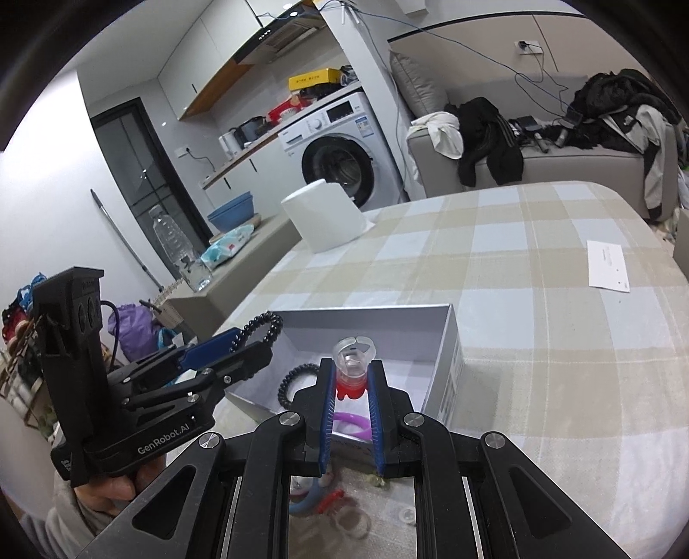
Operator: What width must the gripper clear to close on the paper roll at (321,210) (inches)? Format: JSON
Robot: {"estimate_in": 4.6}
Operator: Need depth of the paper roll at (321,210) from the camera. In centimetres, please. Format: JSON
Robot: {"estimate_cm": 46.3}
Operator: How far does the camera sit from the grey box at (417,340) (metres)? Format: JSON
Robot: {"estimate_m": 0.196}
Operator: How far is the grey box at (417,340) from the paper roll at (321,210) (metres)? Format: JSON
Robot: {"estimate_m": 0.346}
